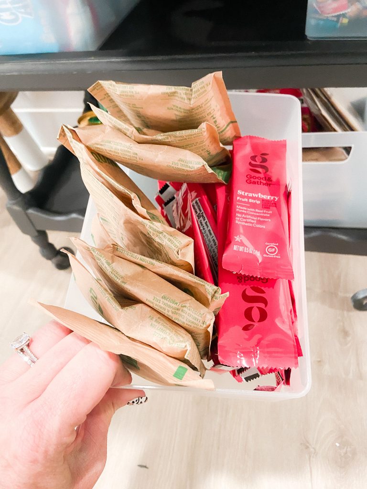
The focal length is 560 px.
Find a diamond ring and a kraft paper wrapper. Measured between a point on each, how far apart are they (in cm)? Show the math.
Diamond ring: pixel (24, 348), depth ≈ 37.2 cm
Kraft paper wrapper: pixel (130, 351), depth ≈ 34.5 cm
Gap across the image ≈ 7.4 cm
Depth gap = 37.2 − 34.5 = 2.7 cm
Total distance = √(gap across the image² + depth gap²) = √(7.4² + 2.7²) = 7.9 cm
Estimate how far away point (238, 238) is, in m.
0.398
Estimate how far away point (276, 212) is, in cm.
41.2
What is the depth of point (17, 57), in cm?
45.5
